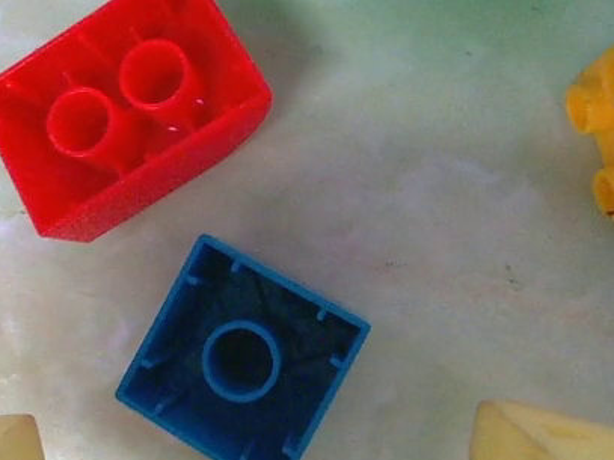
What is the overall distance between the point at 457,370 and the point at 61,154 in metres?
0.085

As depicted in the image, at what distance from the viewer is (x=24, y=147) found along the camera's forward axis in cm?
10.3

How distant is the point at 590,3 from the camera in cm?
11.8

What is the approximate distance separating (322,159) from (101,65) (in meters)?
0.047

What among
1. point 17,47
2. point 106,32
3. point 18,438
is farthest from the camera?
point 17,47

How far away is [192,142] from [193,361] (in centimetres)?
4.3

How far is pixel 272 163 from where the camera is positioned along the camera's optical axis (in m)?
0.121

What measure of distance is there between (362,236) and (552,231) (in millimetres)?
36

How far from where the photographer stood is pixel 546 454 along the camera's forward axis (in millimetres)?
76

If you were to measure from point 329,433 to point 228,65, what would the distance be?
0.072m

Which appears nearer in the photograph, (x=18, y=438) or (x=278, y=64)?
(x=18, y=438)

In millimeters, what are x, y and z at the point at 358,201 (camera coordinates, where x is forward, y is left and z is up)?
(119, -10, 6)

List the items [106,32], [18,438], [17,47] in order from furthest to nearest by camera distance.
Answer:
[17,47] > [106,32] > [18,438]

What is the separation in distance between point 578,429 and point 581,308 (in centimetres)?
3.6

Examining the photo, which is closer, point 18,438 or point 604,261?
point 18,438

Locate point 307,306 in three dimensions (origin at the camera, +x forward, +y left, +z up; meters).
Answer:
(0.113, 0.000, -0.015)

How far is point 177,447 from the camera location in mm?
119

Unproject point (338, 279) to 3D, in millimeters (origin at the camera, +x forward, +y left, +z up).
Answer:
(119, -6, -10)

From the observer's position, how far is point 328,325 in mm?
112

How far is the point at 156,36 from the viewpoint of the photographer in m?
0.107

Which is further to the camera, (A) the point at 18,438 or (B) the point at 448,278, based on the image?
(B) the point at 448,278

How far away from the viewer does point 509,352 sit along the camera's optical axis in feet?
0.379

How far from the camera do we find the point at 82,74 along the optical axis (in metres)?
0.107
